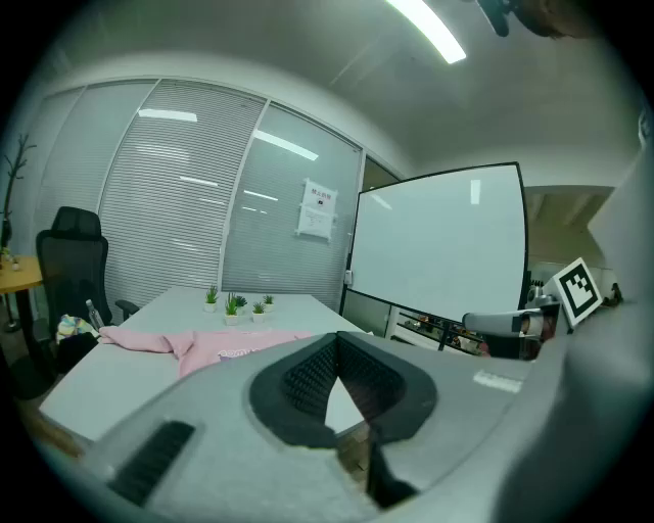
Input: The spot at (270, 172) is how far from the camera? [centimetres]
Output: 106.5 centimetres
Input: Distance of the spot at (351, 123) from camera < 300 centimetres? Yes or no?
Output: Yes
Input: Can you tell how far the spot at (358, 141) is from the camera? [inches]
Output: 56.7 inches
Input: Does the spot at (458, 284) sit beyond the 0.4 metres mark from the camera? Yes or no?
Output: Yes
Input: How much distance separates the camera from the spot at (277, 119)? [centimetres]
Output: 101.8 centimetres
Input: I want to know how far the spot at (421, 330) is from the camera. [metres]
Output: 2.035 metres
